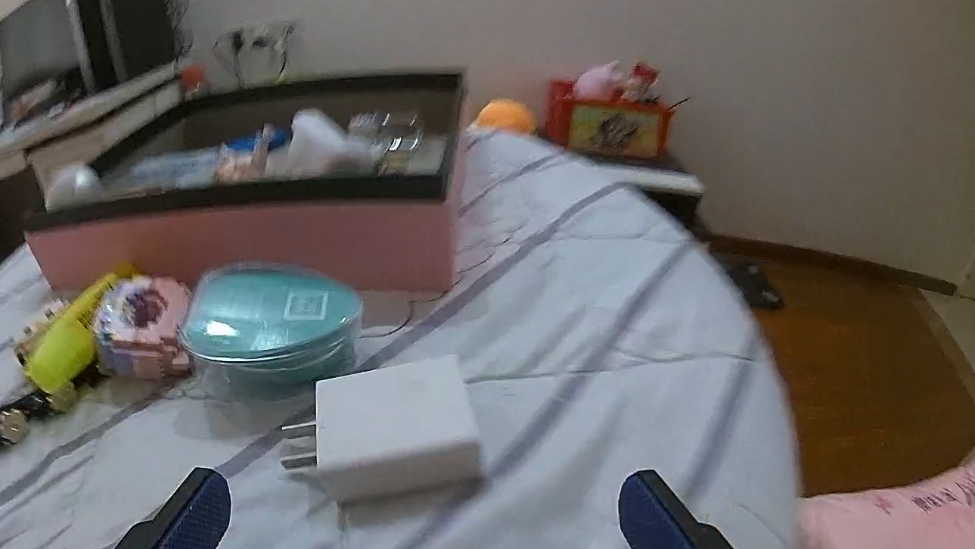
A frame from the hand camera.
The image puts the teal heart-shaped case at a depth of 167 millimetres.
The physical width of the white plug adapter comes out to 42 millimetres.
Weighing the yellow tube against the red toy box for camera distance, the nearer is the yellow tube.
